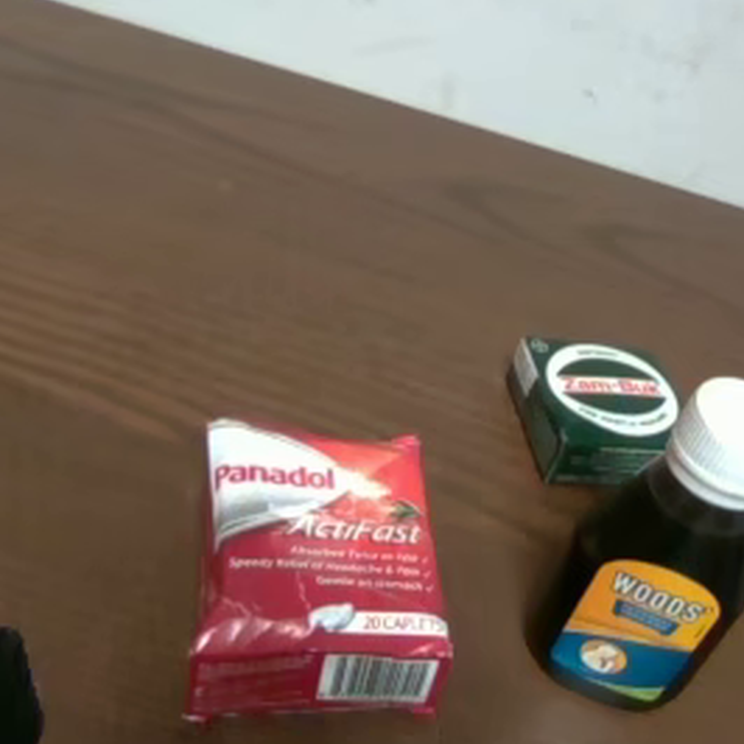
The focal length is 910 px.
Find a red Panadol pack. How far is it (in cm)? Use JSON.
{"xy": [320, 639], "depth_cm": 23.8}
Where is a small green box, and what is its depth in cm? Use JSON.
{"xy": [594, 398], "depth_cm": 35.9}
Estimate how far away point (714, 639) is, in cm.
25.6
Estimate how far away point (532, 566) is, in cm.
32.1
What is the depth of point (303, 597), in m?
0.243
